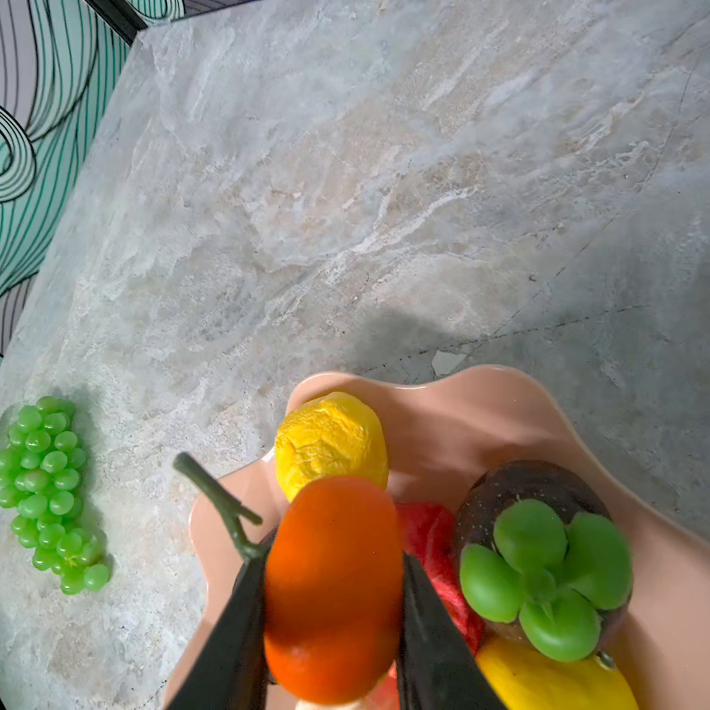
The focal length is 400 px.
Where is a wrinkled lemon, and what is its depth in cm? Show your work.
Location: (328, 437)
Opposite edges: (275, 450), (383, 438)
Apparent size = sqrt((383 - 275)^2 + (450 - 438)^2) = 109 px
True size: about 5.0 cm
Distance = focal length * true size / apparent size = 400 * 5.0 / 109 = 18.3 cm
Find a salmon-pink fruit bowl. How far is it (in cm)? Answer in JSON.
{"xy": [703, 649], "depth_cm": 13.2}
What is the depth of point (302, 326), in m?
0.306
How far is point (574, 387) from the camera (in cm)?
21.2
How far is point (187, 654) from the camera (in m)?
0.216
